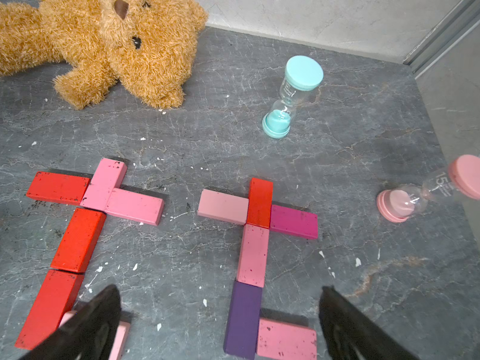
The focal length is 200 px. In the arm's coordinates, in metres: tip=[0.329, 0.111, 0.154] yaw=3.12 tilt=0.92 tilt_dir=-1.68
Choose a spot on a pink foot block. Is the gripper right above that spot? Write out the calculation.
Pink foot block: pixel (222, 206)
Going straight down, the gripper lands at: (209, 289)
Offset right in the image: about 0.012 m
Offset up in the image: about 0.084 m
Image right, in the arm's axes = (cos(yaw), sin(yaw)) = (cos(3.12), sin(3.12)) = (-1.000, 0.022)
Image up, in the arm's axes = (-sin(yaw), cos(yaw)) = (-0.022, -1.000)
Move = offset right * image right + offset up * image up = 0.012 * (-1.000, 0.022) + 0.084 * (-0.022, -1.000) = (-0.014, -0.084) m
New position = tip + move = (0.329, 0.111) + (-0.014, -0.084) = (0.315, 0.027) m
Length of the move = sqrt((-0.014)^2 + (-0.084)^2) = 0.085 m
Lined up (within 0.02 m)? 0.085 >= 0.02, so no
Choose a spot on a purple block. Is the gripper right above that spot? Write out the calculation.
Purple block: pixel (240, 343)
Going straight down, the gripper lands at: (209, 289)
Offset right in the image: about 0.032 m
Offset up in the image: about -0.043 m
Image right, in the arm's axes = (cos(yaw), sin(yaw)) = (cos(3.12), sin(3.12)) = (-1.000, 0.022)
Image up, in the arm's axes = (-sin(yaw), cos(yaw)) = (-0.022, -1.000)
Move = offset right * image right + offset up * image up = 0.032 * (-1.000, 0.022) + (-0.043) * (-0.022, -1.000) = (-0.031, 0.044) m
New position = tip + move = (0.329, 0.111) + (-0.031, 0.044) = (0.298, 0.155) m
Length of the move = sqrt((-0.031)^2 + 0.044^2) = 0.054 m
Lined up (within 0.02 m)? 0.054 >= 0.02, so no
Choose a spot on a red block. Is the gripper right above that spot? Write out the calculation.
Red block: pixel (78, 243)
Going straight down, the gripper lands at: (209, 289)
Offset right in the image: about -0.141 m
Offset up in the image: about 0.040 m
Image right, in the arm's axes = (cos(yaw), sin(yaw)) = (cos(3.12), sin(3.12)) = (-1.000, 0.022)
Image up, in the arm's axes = (-sin(yaw), cos(yaw)) = (-0.022, -1.000)
Move = offset right * image right + offset up * image up = -0.141 * (-1.000, 0.022) + 0.040 * (-0.022, -1.000) = (0.140, -0.043) m
New position = tip + move = (0.329, 0.111) + (0.140, -0.043) = (0.469, 0.068) m
Length of the move = sqrt(0.140^2 + (-0.043)^2) = 0.146 m
Lined up (within 0.02 m)? 0.146 >= 0.02, so no
